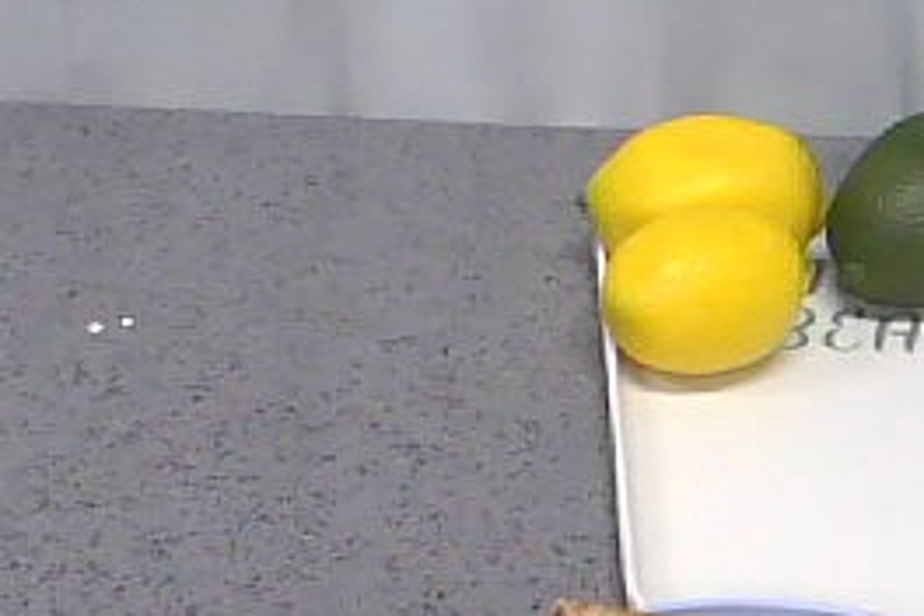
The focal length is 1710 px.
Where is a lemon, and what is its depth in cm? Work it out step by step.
Location: (708, 281)
Edge pixels: (603, 290), (806, 290)
Apparent span = 806 - 603 = 203 px
Physical span: about 7.1 cm
Distance from the camera = focal length * physical span / apparent span = 1710 * 7.1 / 203 = 59.8 cm
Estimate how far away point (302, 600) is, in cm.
51.5
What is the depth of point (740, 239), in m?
0.587
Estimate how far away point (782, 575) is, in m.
0.527
